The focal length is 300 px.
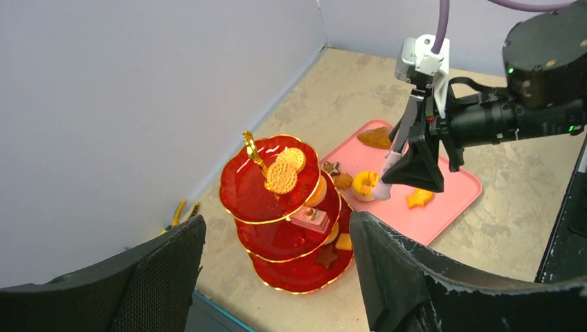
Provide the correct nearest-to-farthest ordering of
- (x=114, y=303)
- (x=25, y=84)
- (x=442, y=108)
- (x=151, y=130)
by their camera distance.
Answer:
1. (x=114, y=303)
2. (x=442, y=108)
3. (x=25, y=84)
4. (x=151, y=130)

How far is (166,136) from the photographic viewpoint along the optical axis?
27.46 inches

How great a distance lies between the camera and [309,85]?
917mm

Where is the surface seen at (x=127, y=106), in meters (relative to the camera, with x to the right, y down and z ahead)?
(-0.353, -0.128, 0.610)

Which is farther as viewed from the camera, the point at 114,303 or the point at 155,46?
the point at 155,46

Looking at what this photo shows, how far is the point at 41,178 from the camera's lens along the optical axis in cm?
53.8

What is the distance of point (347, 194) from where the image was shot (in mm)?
664

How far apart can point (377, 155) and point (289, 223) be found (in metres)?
0.29

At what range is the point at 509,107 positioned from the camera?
28.5 centimetres

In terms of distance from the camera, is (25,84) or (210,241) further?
(210,241)

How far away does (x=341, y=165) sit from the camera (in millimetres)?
712

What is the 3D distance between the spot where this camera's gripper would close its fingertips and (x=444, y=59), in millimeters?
230

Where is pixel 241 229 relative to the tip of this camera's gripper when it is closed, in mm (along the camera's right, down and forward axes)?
(-91, 82, 377)

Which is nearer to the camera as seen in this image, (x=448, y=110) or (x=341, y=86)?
(x=448, y=110)

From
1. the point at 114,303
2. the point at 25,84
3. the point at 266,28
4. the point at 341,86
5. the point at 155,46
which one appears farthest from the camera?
the point at 341,86

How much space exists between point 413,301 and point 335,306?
520mm

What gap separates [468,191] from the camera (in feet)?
1.93

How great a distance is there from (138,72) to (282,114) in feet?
1.29

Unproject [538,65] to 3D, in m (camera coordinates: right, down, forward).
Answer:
(0.180, -0.077, 0.220)

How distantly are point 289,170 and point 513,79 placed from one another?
28.4 cm

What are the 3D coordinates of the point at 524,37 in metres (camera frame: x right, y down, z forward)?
(0.179, -0.104, 0.233)

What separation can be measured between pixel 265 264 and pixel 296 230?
12.7 cm

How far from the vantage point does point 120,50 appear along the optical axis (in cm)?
56.7

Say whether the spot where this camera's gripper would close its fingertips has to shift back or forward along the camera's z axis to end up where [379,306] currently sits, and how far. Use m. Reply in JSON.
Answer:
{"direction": "back", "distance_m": 0.045}

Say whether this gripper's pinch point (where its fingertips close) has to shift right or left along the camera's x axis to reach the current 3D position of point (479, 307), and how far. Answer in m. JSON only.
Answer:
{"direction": "right", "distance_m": 0.038}

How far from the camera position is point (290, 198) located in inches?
17.03

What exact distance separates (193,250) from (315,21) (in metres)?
0.98
